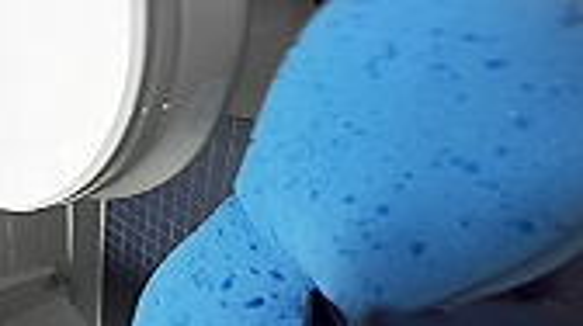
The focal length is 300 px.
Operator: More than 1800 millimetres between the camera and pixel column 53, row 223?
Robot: no
